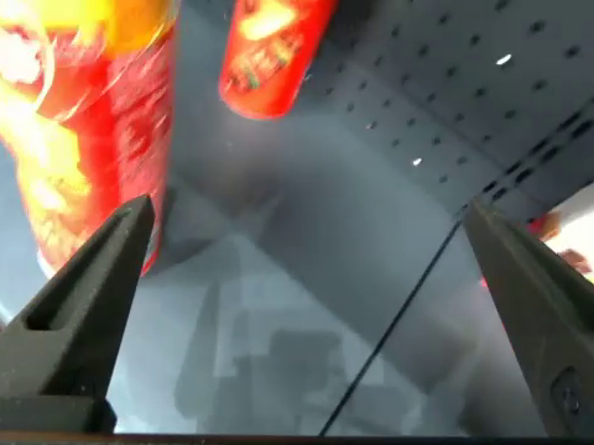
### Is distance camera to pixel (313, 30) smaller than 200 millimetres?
no

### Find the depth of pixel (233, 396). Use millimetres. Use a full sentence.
Pixel (233, 396) is at a depth of 242 millimetres.

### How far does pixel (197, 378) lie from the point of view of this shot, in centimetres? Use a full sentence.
From the lens, pixel (197, 378) is about 24.0 centimetres away.

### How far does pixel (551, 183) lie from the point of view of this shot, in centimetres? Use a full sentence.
The range from the camera to pixel (551, 183) is 31.6 centimetres.

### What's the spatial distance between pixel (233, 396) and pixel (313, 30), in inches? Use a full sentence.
The real-world distance between pixel (233, 396) and pixel (313, 30) is approximately 10.2 inches.

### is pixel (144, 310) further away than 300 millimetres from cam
no

